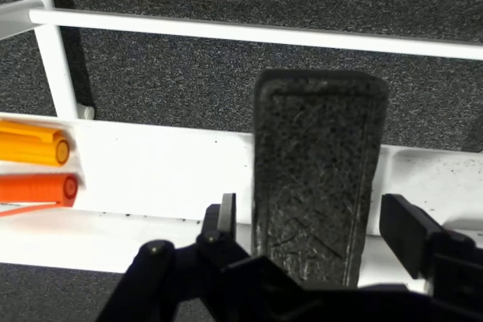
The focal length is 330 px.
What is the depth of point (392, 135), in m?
1.02
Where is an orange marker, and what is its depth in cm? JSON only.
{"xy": [0, 140], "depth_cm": 16.5}
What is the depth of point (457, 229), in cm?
19.4
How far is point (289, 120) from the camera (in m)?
0.13
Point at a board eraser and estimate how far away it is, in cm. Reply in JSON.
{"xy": [317, 140], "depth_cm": 13.6}
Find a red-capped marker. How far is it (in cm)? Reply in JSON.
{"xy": [32, 188], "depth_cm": 18.0}
